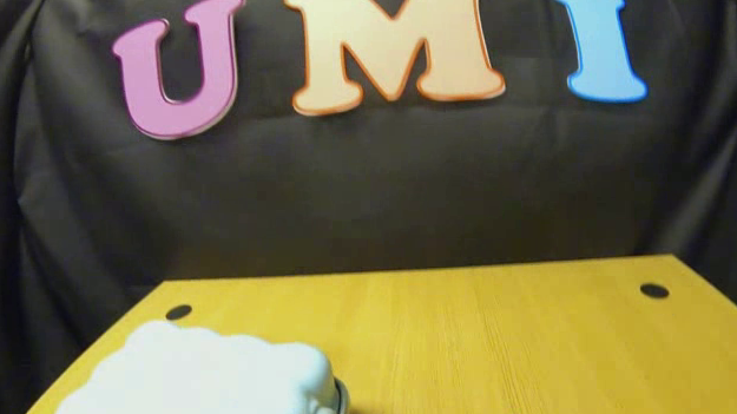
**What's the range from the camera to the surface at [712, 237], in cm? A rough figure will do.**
52

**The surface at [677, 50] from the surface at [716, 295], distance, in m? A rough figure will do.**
0.55

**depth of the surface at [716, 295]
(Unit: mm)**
402

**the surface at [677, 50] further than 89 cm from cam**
nope

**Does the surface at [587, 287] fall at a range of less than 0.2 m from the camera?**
nope

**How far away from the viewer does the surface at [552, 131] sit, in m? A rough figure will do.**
0.60

